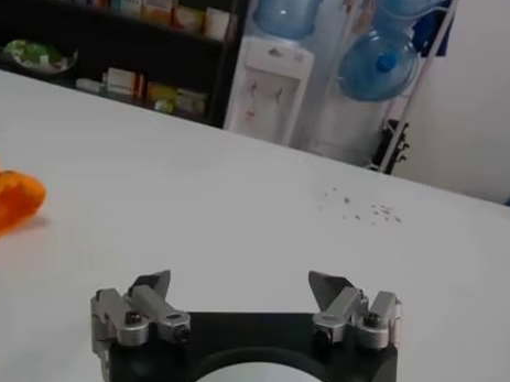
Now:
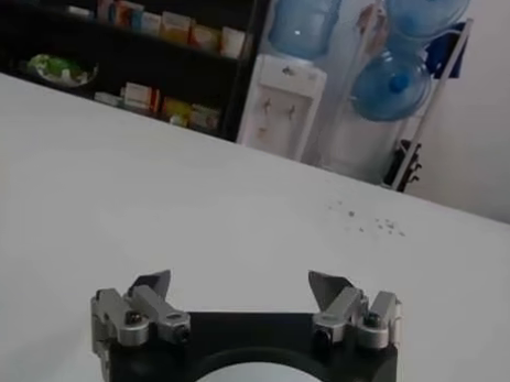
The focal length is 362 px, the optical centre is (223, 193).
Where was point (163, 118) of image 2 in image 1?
[148, 104]
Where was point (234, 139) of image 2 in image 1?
[221, 125]
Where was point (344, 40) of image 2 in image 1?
[330, 19]
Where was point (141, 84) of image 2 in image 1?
[124, 69]
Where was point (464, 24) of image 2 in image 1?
[450, 1]
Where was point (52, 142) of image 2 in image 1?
[32, 136]
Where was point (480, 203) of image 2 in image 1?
[466, 180]
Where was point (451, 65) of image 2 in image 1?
[437, 43]
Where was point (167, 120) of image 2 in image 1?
[152, 106]
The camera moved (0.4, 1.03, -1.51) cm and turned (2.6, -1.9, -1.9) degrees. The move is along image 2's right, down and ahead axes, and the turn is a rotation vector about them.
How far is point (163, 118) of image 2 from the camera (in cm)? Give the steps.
Match in image 1: (148, 104)
Lens distortion: small
Corrected for the turn = (148, 104) rotated by (-2.6, 1.9, 1.9) degrees = (164, 120)
Disparity in y = 120 − 118 = 2 px, too small to triangulate
Depth by eye ≈ 186.1 cm
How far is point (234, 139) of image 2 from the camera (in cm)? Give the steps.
Match in image 1: (221, 125)
Lens distortion: small
Corrected for the turn = (221, 125) rotated by (-2.6, 1.9, 1.9) degrees = (235, 142)
Disparity in y = 142 − 139 = 3 px, too small to triangulate
Depth by eye ≈ 172.1 cm
